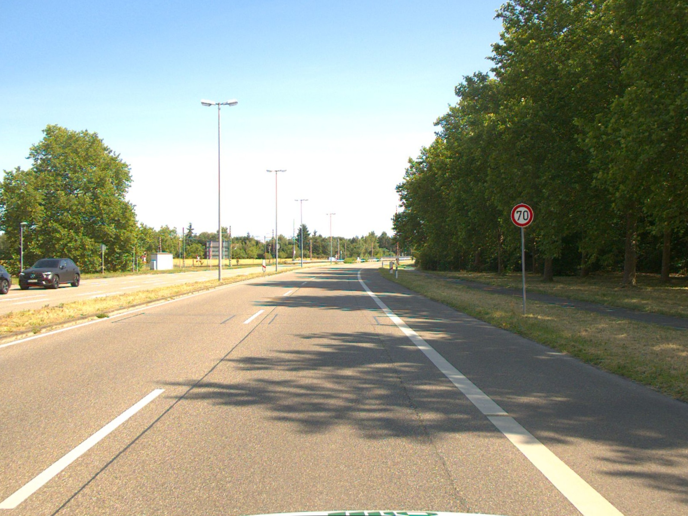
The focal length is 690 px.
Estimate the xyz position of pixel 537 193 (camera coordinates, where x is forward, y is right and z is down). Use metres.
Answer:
(31.72, 8.84, -2.80)

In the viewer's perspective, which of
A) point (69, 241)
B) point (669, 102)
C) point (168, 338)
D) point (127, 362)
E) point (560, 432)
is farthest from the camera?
point (69, 241)

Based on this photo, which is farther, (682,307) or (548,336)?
(682,307)

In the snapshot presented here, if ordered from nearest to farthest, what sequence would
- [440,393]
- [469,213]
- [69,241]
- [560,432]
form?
[560,432]
[440,393]
[469,213]
[69,241]

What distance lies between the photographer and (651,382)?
8780mm

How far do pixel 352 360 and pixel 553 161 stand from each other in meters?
22.9

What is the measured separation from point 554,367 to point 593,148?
16.0 meters

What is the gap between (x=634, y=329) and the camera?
1488 cm

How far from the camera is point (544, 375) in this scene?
936cm

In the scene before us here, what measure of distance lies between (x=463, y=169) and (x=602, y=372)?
41165mm

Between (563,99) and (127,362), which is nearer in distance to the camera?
(127,362)

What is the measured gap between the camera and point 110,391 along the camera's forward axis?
806cm

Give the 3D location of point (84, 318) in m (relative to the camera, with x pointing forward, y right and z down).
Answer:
(16.21, -6.06, 1.35)

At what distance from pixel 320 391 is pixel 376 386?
2.54 ft

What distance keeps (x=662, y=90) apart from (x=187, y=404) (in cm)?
2049

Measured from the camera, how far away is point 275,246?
2864 inches

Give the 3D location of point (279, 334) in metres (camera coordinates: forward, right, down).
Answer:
(14.01, -1.30, 1.48)

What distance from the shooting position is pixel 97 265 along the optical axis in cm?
7648

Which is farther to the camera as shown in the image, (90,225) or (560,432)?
(90,225)

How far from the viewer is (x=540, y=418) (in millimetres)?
6811

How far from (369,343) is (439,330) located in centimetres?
302

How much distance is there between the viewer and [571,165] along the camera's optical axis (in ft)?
122

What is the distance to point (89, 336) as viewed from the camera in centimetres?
1326
